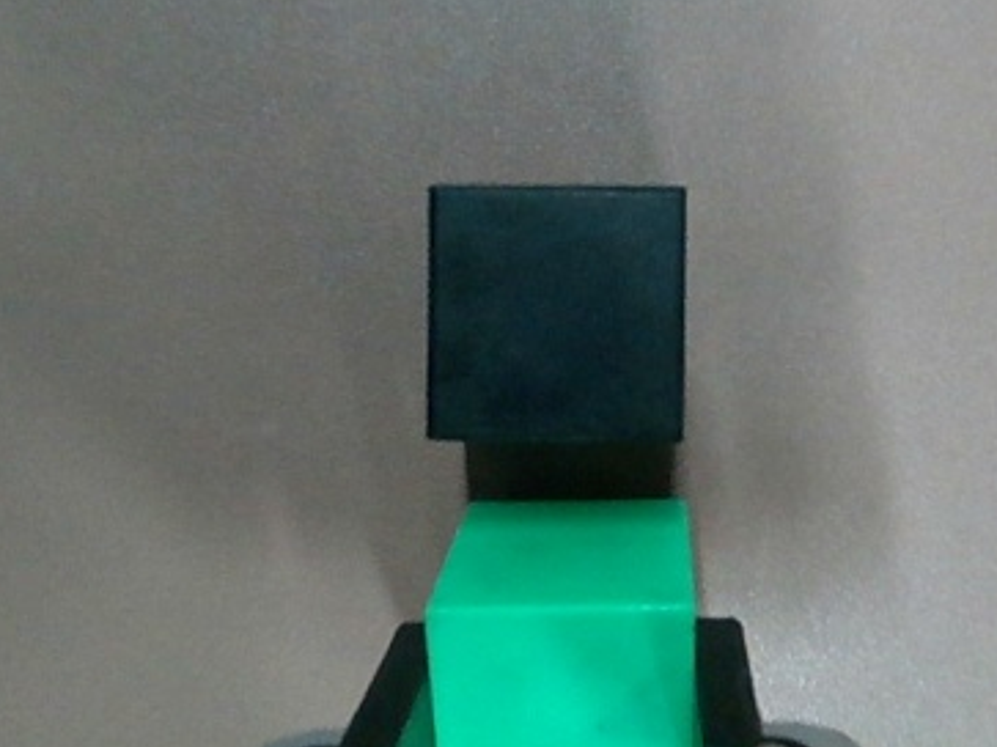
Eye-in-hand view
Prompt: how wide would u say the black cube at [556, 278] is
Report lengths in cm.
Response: 3 centimeters

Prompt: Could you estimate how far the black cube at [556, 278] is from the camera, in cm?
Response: 14 centimeters

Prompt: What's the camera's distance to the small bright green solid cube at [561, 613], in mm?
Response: 134 millimeters

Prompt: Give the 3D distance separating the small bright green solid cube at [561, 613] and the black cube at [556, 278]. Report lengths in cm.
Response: 4 centimeters

